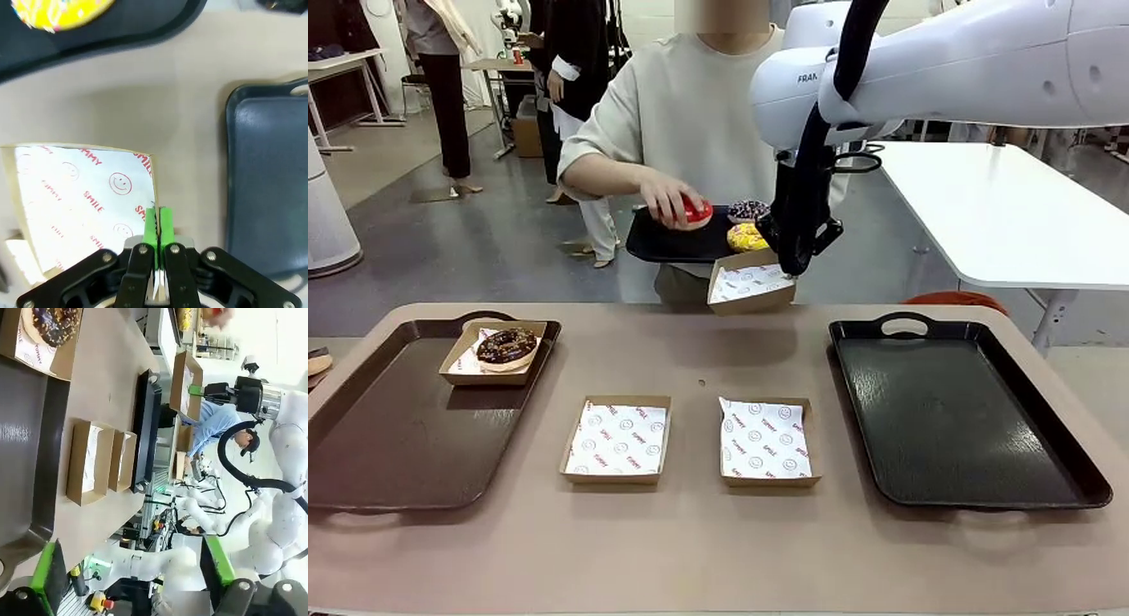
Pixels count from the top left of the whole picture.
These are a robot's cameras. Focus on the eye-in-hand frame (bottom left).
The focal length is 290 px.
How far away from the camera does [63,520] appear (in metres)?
0.487

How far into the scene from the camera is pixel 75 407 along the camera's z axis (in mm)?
485

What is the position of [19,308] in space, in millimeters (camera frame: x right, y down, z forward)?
(-126, -145, 228)

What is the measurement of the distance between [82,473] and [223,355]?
448.2cm

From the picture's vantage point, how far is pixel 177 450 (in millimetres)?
2691

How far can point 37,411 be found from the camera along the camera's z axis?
353 mm

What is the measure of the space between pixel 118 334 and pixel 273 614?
0.678m

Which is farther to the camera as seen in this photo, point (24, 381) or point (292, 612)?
point (24, 381)

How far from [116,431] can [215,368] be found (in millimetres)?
4094

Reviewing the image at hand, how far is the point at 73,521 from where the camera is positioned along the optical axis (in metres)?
0.534

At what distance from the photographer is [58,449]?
0.378m

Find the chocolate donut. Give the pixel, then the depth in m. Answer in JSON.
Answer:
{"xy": [55, 308], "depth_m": 0.288}

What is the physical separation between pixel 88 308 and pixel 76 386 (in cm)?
15.1

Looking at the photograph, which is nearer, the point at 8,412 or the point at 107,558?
the point at 8,412

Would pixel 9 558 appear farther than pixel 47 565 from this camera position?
Yes

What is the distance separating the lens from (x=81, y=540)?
1.909 feet

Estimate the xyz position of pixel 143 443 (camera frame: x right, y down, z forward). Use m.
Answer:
(-0.033, -0.060, 0.961)

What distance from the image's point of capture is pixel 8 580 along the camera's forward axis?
279 millimetres
